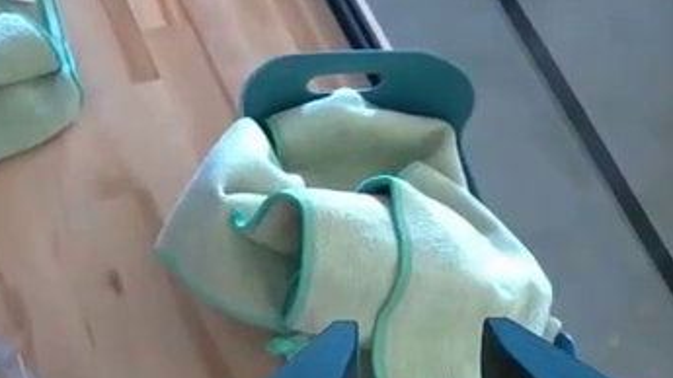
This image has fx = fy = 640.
The gripper tips — how far from the dark teal basket at (361, 84)? Answer in meters. Just the number.
Answer:
0.432
